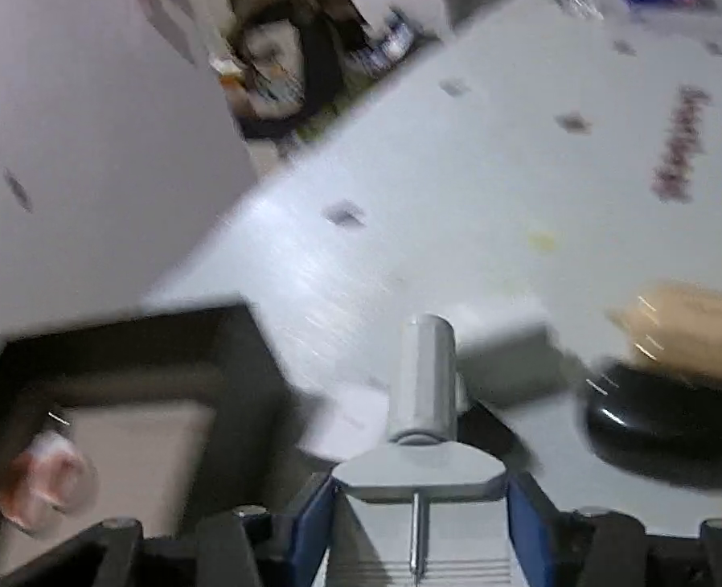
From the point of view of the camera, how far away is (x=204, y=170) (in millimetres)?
1384

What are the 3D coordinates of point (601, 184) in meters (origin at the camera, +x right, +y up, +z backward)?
(0.175, 0.083, -0.412)

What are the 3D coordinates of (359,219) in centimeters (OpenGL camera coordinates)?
(-0.1, 5.7, -45.7)

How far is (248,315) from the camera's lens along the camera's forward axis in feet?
0.947

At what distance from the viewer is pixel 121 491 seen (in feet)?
0.999

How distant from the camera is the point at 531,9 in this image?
2.730 feet

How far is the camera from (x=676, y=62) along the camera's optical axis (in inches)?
22.33

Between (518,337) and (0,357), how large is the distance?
31.5cm

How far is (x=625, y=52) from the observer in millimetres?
615

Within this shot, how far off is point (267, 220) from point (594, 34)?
0.502 meters

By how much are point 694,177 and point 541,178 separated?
0.119 m

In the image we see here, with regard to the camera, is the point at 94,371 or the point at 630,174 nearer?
the point at 94,371

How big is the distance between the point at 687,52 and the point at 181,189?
109.4cm

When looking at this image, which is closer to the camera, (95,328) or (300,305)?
(95,328)

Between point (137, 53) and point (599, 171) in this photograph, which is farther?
point (137, 53)

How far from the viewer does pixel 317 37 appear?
1507 mm

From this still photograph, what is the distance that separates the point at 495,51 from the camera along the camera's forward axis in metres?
0.701
